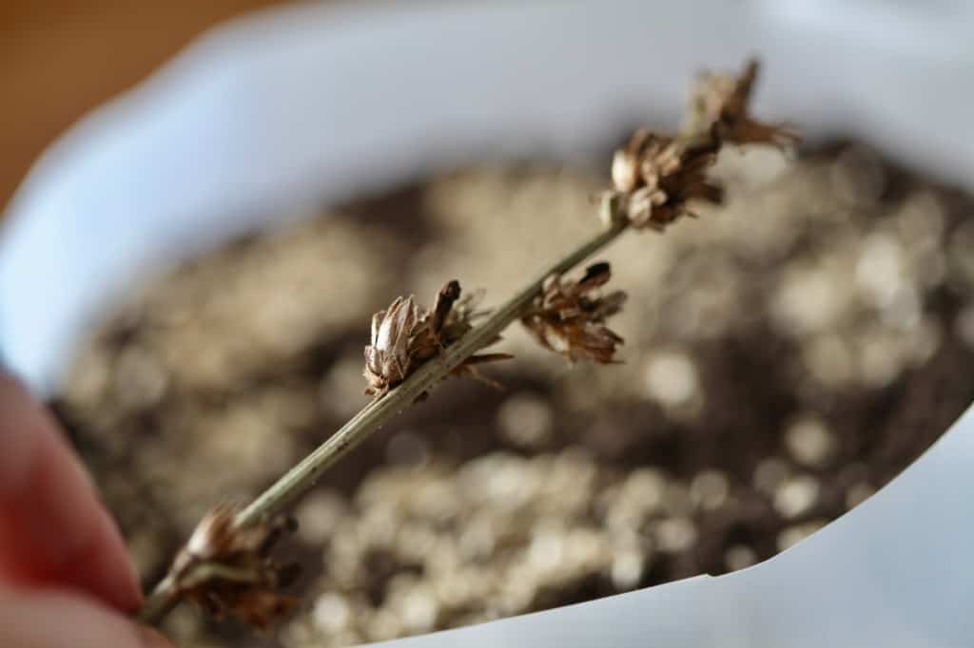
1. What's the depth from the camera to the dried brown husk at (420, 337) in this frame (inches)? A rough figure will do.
5
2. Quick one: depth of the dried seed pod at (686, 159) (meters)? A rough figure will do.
0.15
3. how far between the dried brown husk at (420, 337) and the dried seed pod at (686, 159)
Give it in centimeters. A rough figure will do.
3
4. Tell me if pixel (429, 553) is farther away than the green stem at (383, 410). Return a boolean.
True
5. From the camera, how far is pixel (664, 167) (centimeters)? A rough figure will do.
15
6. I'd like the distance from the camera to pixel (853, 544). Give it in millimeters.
141
